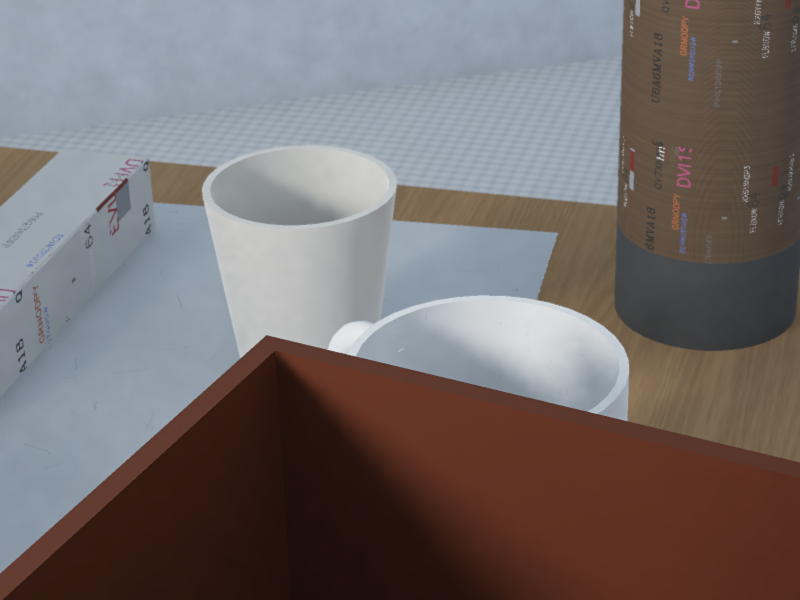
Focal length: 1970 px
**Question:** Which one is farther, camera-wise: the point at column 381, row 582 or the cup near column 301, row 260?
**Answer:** The cup near column 301, row 260.

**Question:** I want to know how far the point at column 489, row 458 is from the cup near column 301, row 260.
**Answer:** 19.7 cm.

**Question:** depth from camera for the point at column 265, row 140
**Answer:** 317.3 cm.

